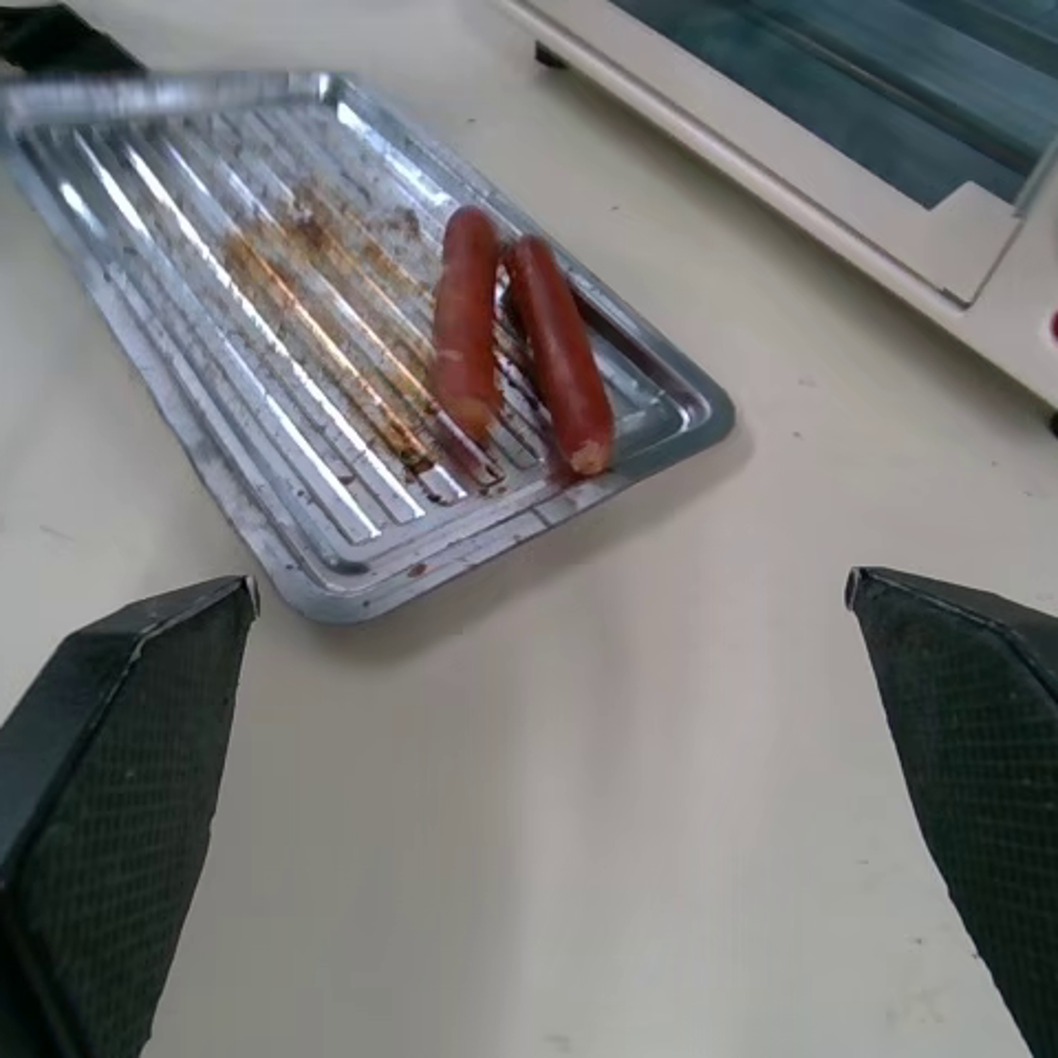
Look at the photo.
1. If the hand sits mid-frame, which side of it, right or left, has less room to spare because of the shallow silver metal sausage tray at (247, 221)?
Left
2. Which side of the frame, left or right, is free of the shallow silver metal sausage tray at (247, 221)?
Right
